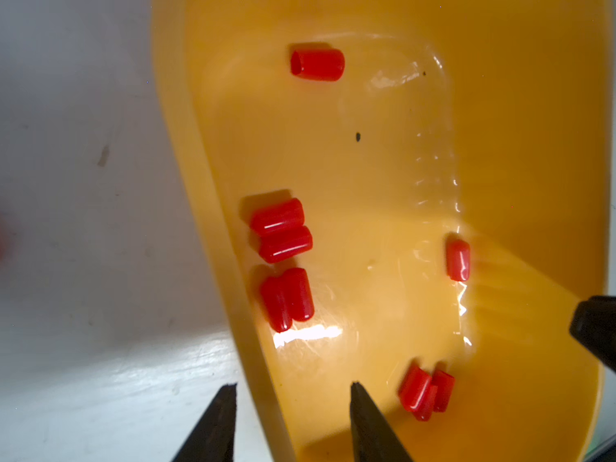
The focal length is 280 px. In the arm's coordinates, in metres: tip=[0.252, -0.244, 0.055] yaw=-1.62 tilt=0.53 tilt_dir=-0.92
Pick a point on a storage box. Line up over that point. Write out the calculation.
Storage box: at (521, 127)
Going straight down, the gripper lands at: (260, 343)
Error right in the image ≈ 0.118 m
Error up in the image ≈ 0.095 m
Image right, in the arm's axes = (cos(yaw), sin(yaw)) = (cos(-1.62), sin(-1.62)) = (-0.049, -0.999)
Image up, in the arm's axes = (-sin(yaw), cos(yaw)) = (0.999, -0.049)
Move = error right × image right + error up × image up = 0.118 × (-0.049, -0.999) + 0.095 × (0.999, -0.049) = (0.089, -0.123) m
New position = tip + move = (0.252, -0.244) + (0.089, -0.123) = (0.341, -0.367) m
Distance to move = √(0.089² + (-0.123)²) = 0.152 m
Lined up before moving (within 0.02 m)? 0.152 ≥ 0.02, so no
